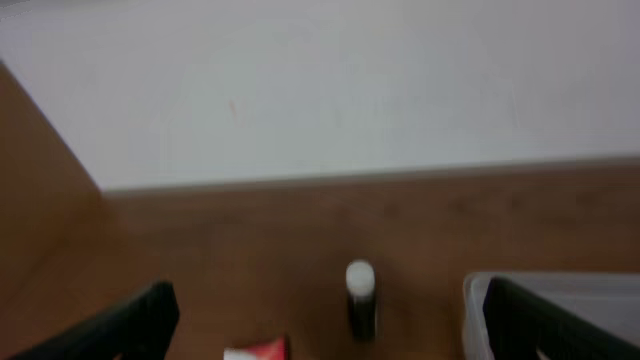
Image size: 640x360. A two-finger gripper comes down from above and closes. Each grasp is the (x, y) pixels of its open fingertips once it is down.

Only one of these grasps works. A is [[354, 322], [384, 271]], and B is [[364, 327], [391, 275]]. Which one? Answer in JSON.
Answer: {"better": "A", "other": "slips"}

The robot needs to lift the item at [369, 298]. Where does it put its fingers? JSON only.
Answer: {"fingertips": [[338, 294], [385, 292]]}

